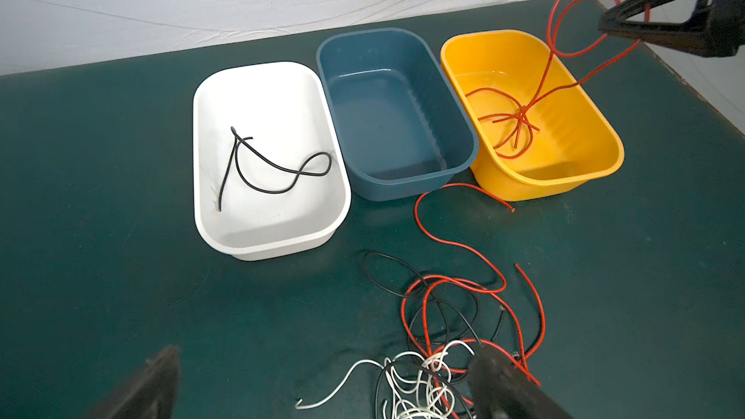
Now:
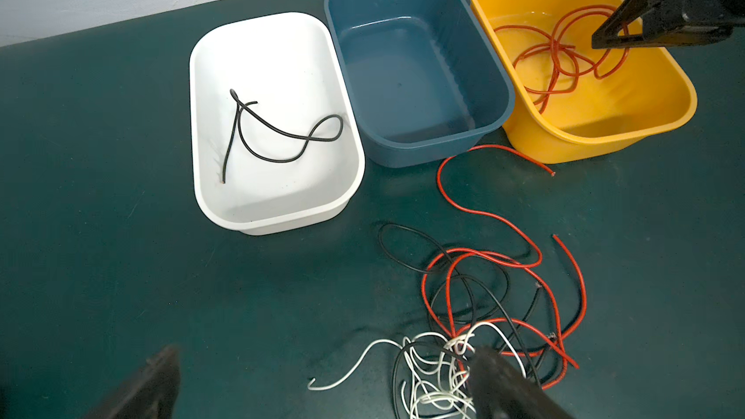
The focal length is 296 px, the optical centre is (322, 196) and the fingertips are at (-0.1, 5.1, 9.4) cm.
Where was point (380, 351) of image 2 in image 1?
[363, 371]
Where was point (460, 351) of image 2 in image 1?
[435, 369]
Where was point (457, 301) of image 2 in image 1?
[433, 323]
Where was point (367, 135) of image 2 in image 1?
[352, 171]
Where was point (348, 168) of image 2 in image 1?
[335, 200]
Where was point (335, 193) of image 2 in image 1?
[324, 223]
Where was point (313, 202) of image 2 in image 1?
[303, 230]
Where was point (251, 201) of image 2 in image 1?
[245, 228]
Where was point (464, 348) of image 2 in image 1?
[439, 366]
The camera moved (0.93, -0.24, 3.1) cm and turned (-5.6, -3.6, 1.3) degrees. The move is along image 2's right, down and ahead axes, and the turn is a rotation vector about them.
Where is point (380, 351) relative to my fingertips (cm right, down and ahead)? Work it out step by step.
Match in image 1: (363, 371)
Lens distortion: small, but non-square pixels can throw off triangulation
Depth by eye: about 27.9 cm
Right of the camera: about 5.5 cm
Down from the camera: about 13.7 cm
Offset = (right, down, depth) - fingertips = (5.5, 13.7, 27.9) - (-0.1, 5.1, 9.4) = (5.6, 8.6, 18.5) cm
If I closed now, would that point be between the fingertips? no
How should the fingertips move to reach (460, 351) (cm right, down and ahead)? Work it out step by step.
Match in image 1: (435, 369)
Lens distortion: small, but non-square pixels can throw off triangulation
Depth by eye: about 26.4 cm
Right of the camera: about 12.3 cm
Down from the camera: about 12.9 cm
Offset = (right, down, depth) - fingertips = (12.3, 12.9, 26.4) - (-0.1, 5.1, 9.4) = (12.4, 7.8, 17.0) cm
If I closed now, would that point be between the fingertips? no
